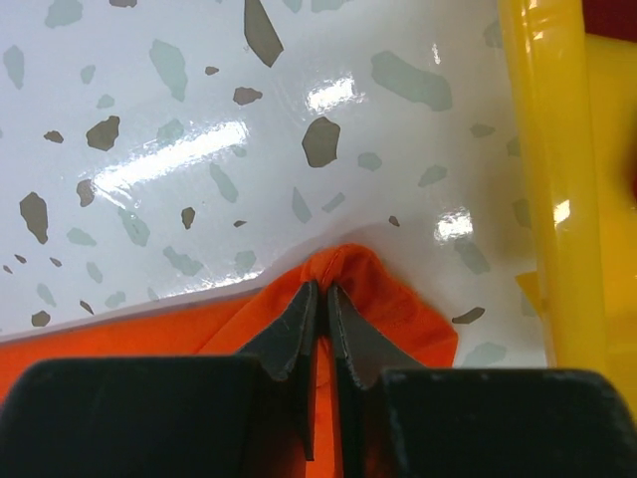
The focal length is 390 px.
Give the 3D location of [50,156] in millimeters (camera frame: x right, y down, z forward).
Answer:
(-120, -38, 168)

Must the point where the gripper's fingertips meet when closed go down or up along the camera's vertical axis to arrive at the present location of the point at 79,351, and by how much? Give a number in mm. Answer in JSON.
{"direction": "down", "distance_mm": 37}

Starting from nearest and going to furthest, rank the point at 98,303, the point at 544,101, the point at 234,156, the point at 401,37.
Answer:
the point at 544,101 → the point at 401,37 → the point at 234,156 → the point at 98,303

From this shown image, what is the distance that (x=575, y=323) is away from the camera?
9.4 cm

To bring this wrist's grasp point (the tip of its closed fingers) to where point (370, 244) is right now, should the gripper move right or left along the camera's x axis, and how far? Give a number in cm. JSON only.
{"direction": "right", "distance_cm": 2.0}

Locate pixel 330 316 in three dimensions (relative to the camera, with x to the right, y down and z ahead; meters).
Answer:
(0.001, 0.019, 0.106)

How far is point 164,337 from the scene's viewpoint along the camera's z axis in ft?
0.615

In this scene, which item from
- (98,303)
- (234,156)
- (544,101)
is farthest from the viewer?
(98,303)

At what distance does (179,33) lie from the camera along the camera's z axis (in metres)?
0.142

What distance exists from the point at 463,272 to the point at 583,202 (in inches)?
3.18

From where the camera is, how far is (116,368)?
3.4 centimetres

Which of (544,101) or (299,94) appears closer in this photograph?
(544,101)

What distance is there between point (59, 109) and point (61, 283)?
0.281ft

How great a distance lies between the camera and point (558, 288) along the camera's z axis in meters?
0.092

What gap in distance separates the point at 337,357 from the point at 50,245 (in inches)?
6.81

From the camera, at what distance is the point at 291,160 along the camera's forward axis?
0.154 metres

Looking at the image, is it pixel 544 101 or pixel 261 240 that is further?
pixel 261 240

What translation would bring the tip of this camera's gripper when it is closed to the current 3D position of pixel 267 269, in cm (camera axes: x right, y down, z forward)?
(-2.5, -0.7, 2.5)

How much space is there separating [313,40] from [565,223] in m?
0.102

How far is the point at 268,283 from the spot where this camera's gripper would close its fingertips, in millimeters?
37

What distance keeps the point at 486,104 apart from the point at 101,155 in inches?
6.10

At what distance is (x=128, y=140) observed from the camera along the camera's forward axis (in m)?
0.160

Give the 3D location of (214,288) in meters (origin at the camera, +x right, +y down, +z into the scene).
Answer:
(-0.052, 0.020, 0.181)

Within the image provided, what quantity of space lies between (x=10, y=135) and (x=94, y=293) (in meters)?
0.079

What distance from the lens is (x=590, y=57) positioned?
4.96 inches

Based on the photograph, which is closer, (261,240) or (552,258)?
(552,258)

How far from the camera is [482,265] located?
0.523 feet
